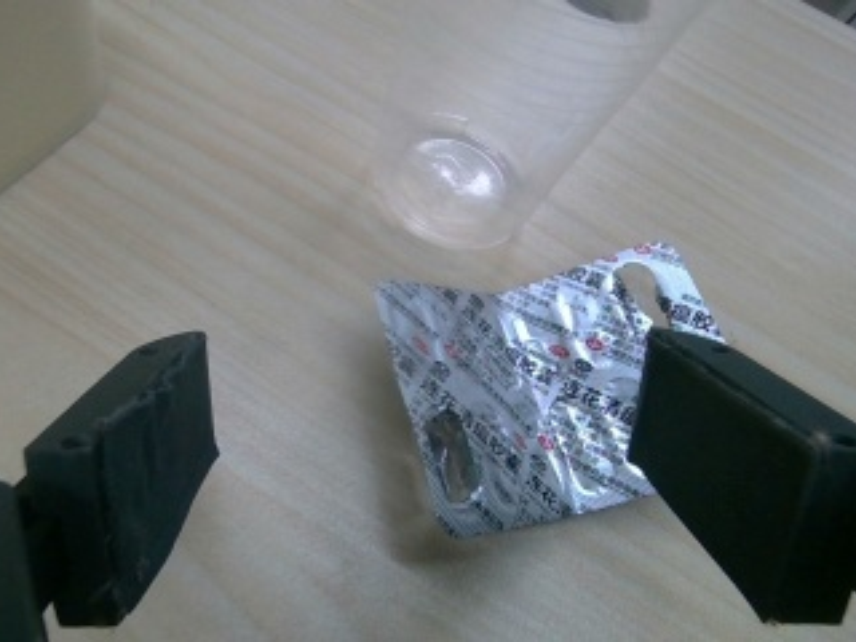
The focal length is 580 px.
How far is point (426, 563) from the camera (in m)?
0.124
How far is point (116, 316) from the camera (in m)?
0.135
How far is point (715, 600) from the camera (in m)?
0.134
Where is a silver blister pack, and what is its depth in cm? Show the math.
Position in the image: (520, 359)
Edge pixels: (541, 281), (582, 511)
Apparent size = sqrt((582 - 541)^2 + (511 - 281)^2) = 234 px
Real size ≈ 5.6 cm
Distance = focal length * real size / apparent size = 580 * 5.6 / 234 = 13.9 cm
